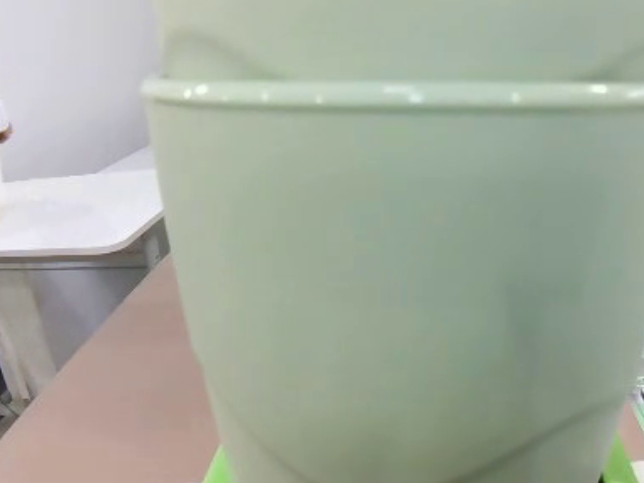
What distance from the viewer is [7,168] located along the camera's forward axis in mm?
1806

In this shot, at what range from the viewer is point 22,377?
2185 mm

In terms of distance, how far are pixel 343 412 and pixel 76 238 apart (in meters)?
1.169

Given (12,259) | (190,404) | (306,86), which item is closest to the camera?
(306,86)

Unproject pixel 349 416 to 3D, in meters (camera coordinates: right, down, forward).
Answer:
(0.003, 0.021, 0.073)

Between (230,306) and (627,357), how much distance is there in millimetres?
54

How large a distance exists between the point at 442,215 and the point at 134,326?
745 mm

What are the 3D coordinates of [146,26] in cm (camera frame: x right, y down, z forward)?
(-86.4, -104.4, 278.5)

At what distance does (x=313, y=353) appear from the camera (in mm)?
71

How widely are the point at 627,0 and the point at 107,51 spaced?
8.740 feet

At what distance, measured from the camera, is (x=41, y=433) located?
0.546m

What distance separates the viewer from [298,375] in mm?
73

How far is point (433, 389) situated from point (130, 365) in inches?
25.49

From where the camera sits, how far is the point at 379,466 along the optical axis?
2.98 inches

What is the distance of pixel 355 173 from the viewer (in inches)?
2.37

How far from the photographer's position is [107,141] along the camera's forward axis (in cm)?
241.8

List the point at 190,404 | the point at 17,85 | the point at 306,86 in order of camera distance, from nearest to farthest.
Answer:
the point at 306,86 → the point at 190,404 → the point at 17,85

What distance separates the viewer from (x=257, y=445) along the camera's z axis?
83mm

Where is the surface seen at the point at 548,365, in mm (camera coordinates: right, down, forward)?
(27, 15, 69)

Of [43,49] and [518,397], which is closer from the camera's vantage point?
[518,397]

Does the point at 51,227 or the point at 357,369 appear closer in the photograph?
the point at 357,369

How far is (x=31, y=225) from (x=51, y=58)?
105.4cm
